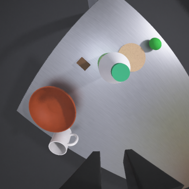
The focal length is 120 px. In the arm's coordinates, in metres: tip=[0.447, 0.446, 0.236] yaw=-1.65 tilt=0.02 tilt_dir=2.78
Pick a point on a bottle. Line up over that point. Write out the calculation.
Bottle: pixel (117, 69)
Going straight down, the gripper lands at: (100, 79)
Offset right in the picture ≈ 0.021 m
Offset up in the picture ≈ 0.061 m
Picture right, in the arm's axes = (cos(yaw), sin(yaw)) = (cos(-1.65), sin(-1.65)) = (-0.079, -0.997)
Picture up, in the arm's axes = (-sin(yaw), cos(yaw)) = (0.997, -0.079)
Move = offset right · picture right + offset up · picture up = 0.021 · (-0.079, -0.997) + 0.061 · (0.997, -0.079) = (0.059, -0.026) m
New position = tip + move = (0.447, 0.446) + (0.059, -0.026) = (0.506, 0.420) m
Length of the move = √(0.059² + (-0.026)²) = 0.064 m
Lined up to begin with (within 0.02 m)? 0.064 ≥ 0.02, so no
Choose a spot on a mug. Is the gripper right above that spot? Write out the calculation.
Mug: pixel (63, 140)
Going straight down, the gripper lands at: (100, 79)
Offset right in the picture ≈ -0.133 m
Offset up in the picture ≈ -0.184 m
Picture right, in the arm's axes = (cos(yaw), sin(yaw)) = (cos(-1.65), sin(-1.65)) = (-0.079, -0.997)
Picture up, in the arm's axes = (-sin(yaw), cos(yaw)) = (0.997, -0.079)
Move = offset right · picture right + offset up · picture up = -0.133 · (-0.079, -0.997) + (-0.184) · (0.997, -0.079) = (-0.173, 0.147) m
New position = tip + move = (0.447, 0.446) + (-0.173, 0.147) = (0.274, 0.593) m
Length of the move = √((-0.173)² + 0.147²) = 0.227 m
Lined up (within 0.02 m)? 0.227 ≥ 0.02, so no
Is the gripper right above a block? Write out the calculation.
Block: pixel (83, 63)
Going straight down, the gripper lands at: (100, 79)
Offset right in the picture ≈ -0.052 m
Offset up in the picture ≈ 0.058 m
Picture right, in the arm's axes = (cos(yaw), sin(yaw)) = (cos(-1.65), sin(-1.65)) = (-0.079, -0.997)
Picture up, in the arm's axes = (-sin(yaw), cos(yaw)) = (0.997, -0.079)
Move = offset right · picture right + offset up · picture up = -0.052 · (-0.079, -0.997) + 0.058 · (0.997, -0.079) = (0.062, 0.047) m
New position = tip + move = (0.447, 0.446) + (0.062, 0.047) = (0.509, 0.493) m
Length of the move = √(0.062² + 0.047²) = 0.078 m
Lined up (within 0.02 m)? 0.078 ≥ 0.02, so no
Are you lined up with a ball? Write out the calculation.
Ball: pixel (155, 44)
Going straight down, the gripper lands at: (100, 79)
Offset right in the picture ≈ 0.175 m
Offset up in the picture ≈ 0.127 m
Picture right, in the arm's axes = (cos(yaw), sin(yaw)) = (cos(-1.65), sin(-1.65)) = (-0.079, -0.997)
Picture up, in the arm's axes = (-sin(yaw), cos(yaw)) = (0.997, -0.079)
Move = offset right · picture right + offset up · picture up = 0.175 · (-0.079, -0.997) + 0.127 · (0.997, -0.079) = (0.113, -0.185) m
New position = tip + move = (0.447, 0.446) + (0.113, -0.185) = (0.560, 0.261) m
Length of the move = √(0.113² + (-0.185)²) = 0.217 m
Lined up (within 0.02 m)? 0.217 ≥ 0.02, so no
